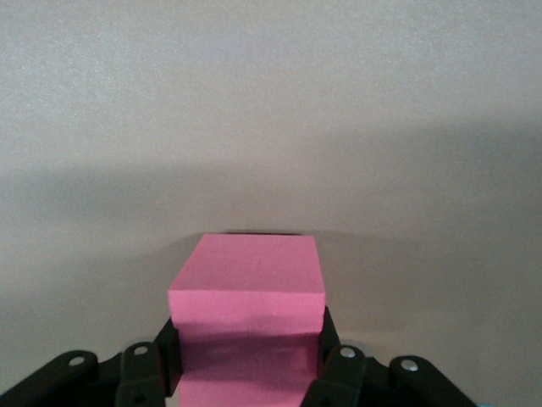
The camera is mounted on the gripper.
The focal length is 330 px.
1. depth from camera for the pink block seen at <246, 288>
Approximately 0.125 m.
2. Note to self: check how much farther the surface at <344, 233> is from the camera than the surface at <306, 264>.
Approximately 0.042 m.
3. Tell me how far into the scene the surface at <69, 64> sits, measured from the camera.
Approximately 0.165 m.
